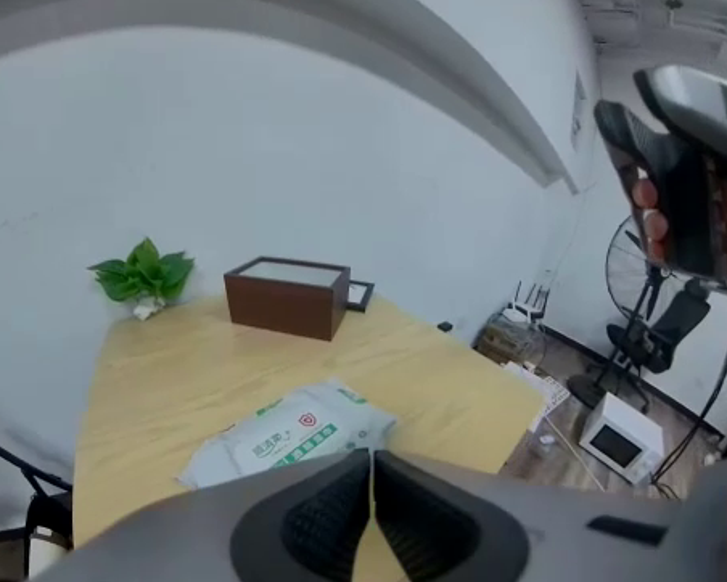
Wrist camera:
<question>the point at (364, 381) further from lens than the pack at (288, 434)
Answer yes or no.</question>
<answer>yes</answer>
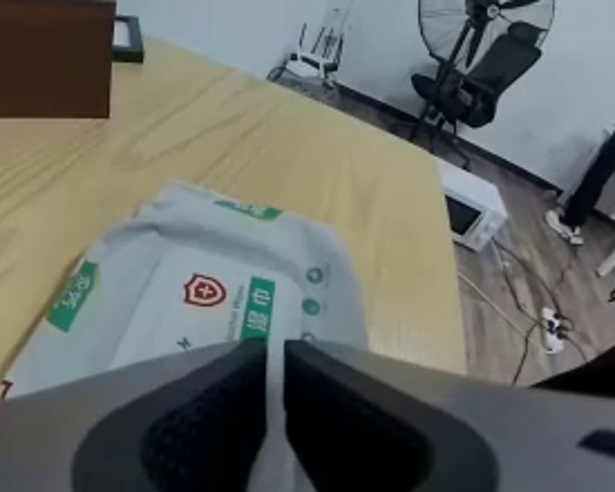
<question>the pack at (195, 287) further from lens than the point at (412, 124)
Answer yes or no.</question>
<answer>no</answer>
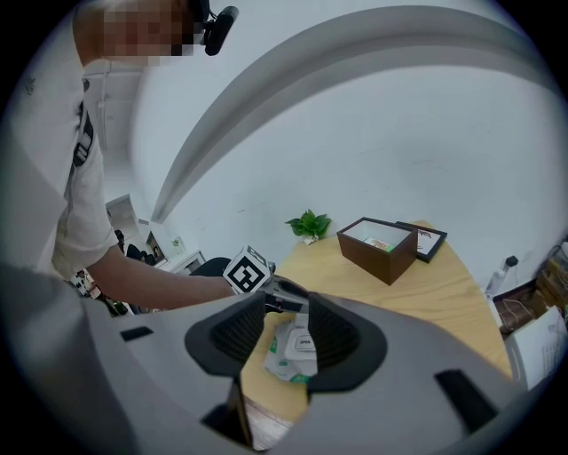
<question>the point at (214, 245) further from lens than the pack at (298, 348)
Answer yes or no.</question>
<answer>yes</answer>
